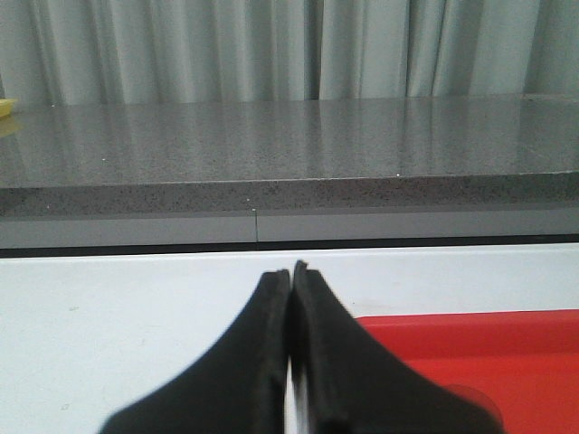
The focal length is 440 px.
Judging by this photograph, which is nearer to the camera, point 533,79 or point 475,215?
point 475,215

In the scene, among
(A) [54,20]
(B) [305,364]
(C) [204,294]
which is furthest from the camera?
(A) [54,20]

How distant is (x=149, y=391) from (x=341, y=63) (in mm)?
933

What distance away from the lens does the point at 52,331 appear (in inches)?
17.22

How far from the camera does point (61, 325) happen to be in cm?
44.5

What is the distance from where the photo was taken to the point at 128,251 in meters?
0.590

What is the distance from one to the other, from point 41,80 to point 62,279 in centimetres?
79.3

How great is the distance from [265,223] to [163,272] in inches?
5.45

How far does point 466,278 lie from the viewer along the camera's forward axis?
0.503 m

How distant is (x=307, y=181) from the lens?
1.774 feet

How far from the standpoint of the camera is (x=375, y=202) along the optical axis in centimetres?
55.2

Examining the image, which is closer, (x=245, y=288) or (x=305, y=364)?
(x=305, y=364)

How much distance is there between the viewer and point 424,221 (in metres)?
0.573

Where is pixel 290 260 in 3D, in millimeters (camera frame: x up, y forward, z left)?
(-80, 552, -1)

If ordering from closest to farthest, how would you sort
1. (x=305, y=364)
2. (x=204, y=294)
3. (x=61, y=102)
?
(x=305, y=364) → (x=204, y=294) → (x=61, y=102)

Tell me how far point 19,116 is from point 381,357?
1161mm

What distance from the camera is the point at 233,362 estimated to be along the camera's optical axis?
0.075 meters

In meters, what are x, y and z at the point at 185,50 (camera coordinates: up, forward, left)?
(0.352, 1.068, 0.250)

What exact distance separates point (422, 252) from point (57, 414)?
0.421m

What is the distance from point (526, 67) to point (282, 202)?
873mm

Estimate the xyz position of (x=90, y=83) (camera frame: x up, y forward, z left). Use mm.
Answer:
(283, 1118, 501)

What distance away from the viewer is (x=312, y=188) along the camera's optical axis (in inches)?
21.45
